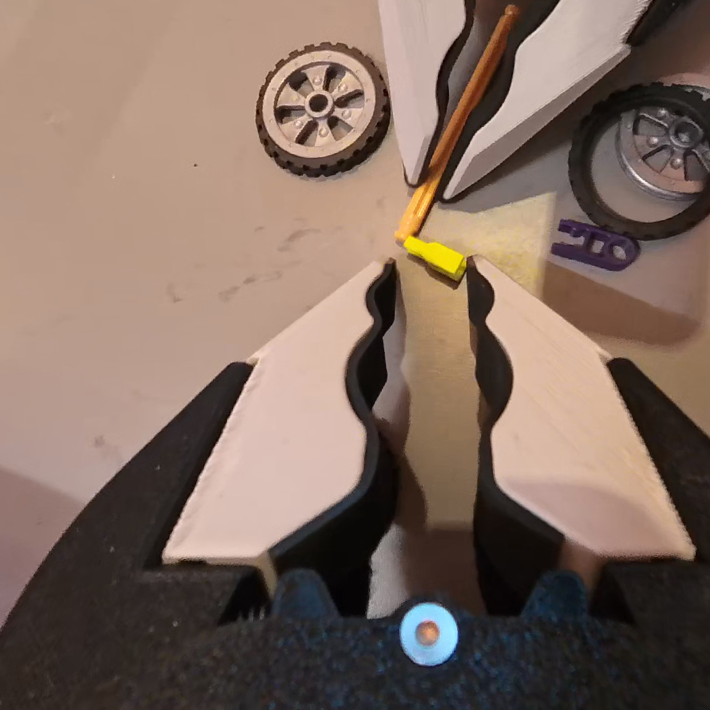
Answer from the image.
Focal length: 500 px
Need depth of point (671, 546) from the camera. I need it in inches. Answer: 2.3 in
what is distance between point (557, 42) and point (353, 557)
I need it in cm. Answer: 11.6 cm
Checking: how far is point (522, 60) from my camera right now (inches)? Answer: 4.2 in
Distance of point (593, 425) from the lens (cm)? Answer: 7.6 cm
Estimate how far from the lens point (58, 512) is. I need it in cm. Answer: 18.1 cm
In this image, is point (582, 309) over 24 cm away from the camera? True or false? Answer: false
